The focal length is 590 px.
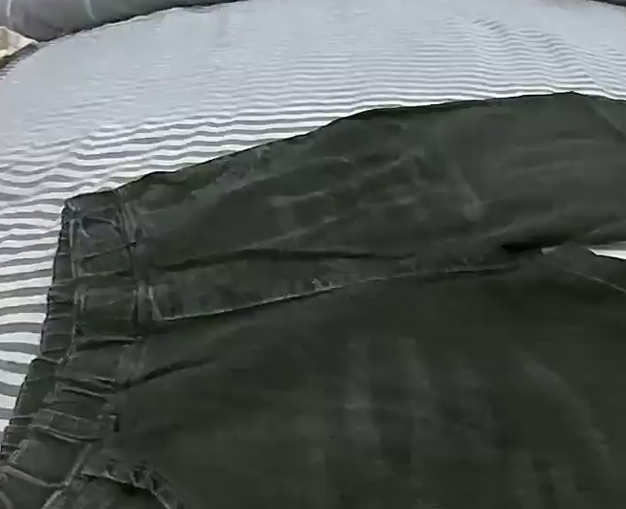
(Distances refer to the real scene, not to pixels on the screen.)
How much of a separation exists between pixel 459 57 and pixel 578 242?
370 millimetres

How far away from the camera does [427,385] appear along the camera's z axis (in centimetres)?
30.6

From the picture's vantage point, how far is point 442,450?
27.5 centimetres

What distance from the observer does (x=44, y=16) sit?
1.043 metres

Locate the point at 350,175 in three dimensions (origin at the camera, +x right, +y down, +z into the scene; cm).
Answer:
(2.9, -6.3, 46.5)

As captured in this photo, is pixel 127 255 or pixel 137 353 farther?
pixel 127 255

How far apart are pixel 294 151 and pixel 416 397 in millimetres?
273

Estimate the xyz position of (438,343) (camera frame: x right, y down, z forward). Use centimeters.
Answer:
(7.1, 4.9, 32.7)

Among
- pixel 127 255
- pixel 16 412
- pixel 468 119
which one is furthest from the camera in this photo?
pixel 468 119

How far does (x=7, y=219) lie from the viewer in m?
0.506

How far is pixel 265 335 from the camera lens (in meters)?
0.346

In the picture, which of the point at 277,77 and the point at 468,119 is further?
the point at 277,77

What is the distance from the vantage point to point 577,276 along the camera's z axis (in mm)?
348

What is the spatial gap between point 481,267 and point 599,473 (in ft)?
0.498

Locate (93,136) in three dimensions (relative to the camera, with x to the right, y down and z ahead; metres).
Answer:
(-0.235, -0.139, 0.604)

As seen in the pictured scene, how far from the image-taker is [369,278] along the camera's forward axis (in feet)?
1.217

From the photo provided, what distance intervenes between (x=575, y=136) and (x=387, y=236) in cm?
23.7

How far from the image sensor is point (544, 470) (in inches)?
10.19

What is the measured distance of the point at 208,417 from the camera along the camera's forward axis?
305 millimetres

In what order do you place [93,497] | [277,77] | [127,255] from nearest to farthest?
1. [93,497]
2. [127,255]
3. [277,77]

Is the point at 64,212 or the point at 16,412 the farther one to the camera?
the point at 64,212

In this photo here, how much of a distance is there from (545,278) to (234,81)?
0.443 metres

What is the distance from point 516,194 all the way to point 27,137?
21.59 inches
